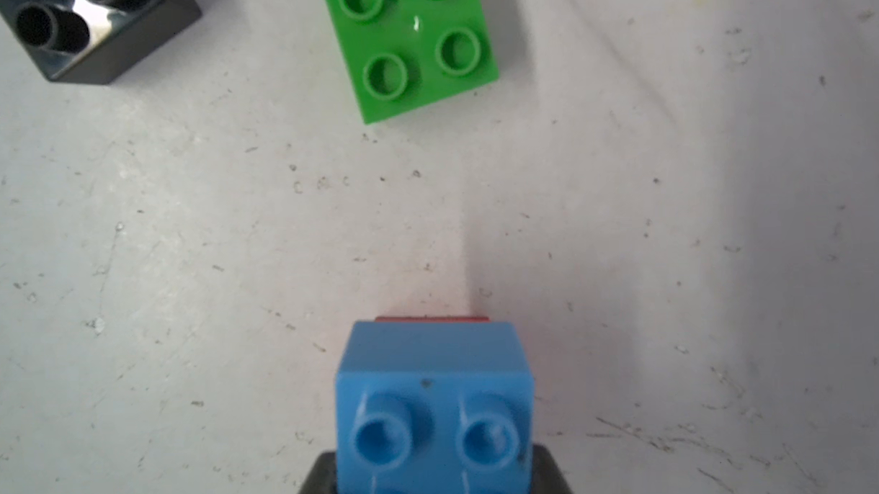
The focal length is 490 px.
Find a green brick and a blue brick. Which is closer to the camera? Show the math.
Green brick: pixel (414, 38), depth ≈ 10.6 cm
Blue brick: pixel (433, 383), depth ≈ 7.5 cm
Compare the depths: 7.5 < 10.6
Answer: blue brick
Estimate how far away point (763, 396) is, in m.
0.143
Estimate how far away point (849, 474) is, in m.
0.148
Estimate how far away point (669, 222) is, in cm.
13.3
